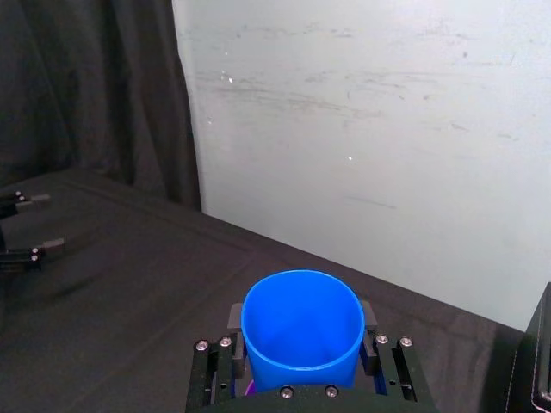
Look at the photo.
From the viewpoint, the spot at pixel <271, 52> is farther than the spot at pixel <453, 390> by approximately 42.3cm.
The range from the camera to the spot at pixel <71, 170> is 79.5cm.
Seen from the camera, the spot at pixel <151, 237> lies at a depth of 53.5cm.
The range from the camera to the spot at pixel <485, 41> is 51.6cm.
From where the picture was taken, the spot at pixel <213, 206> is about 103.6cm away.
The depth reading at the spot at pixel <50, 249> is 35.5cm.
